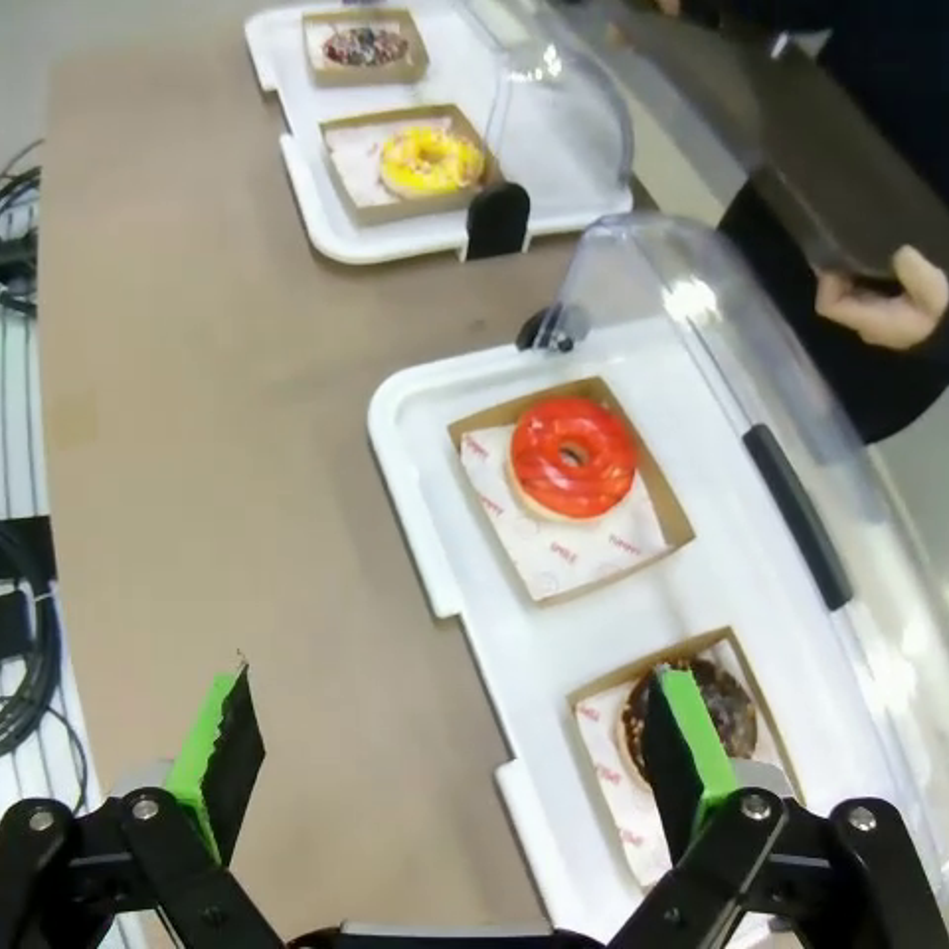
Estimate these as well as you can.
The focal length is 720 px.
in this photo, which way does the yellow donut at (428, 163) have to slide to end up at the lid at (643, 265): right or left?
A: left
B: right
B
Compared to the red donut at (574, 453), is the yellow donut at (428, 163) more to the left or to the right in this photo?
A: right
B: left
B
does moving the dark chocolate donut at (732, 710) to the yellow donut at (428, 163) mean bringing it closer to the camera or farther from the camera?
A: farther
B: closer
A
